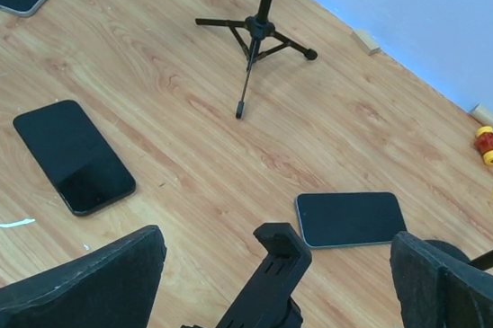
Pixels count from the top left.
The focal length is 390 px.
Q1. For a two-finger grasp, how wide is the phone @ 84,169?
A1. Somewhere near 7.1 centimeters.

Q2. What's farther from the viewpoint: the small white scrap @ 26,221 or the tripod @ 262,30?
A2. That would be the tripod.

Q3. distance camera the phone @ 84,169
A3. Roughly 41.9 centimeters from the viewpoint.

